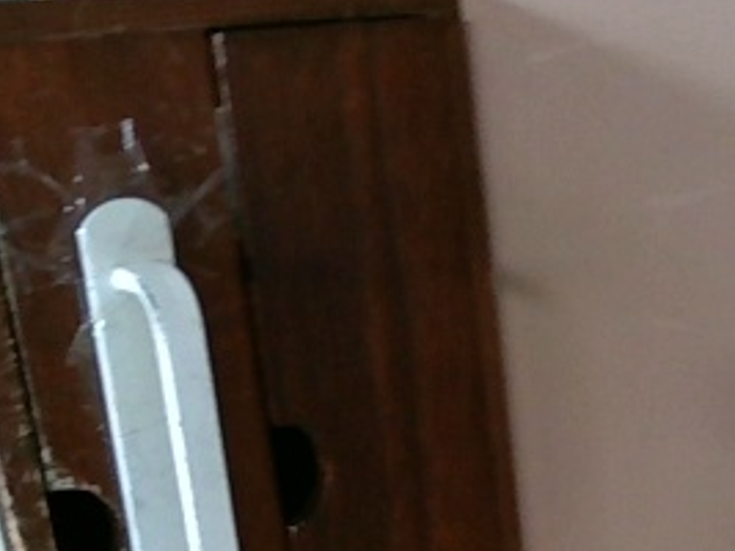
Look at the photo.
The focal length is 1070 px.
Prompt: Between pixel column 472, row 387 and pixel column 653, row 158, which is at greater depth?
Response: Pixel column 472, row 387

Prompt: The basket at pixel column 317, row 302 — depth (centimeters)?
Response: Not in frame

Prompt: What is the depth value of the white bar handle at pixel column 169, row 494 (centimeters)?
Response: 36.2 centimeters

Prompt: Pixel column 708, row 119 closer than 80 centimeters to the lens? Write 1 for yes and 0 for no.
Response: 1

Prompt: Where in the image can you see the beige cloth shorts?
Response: No beige cloth shorts in view

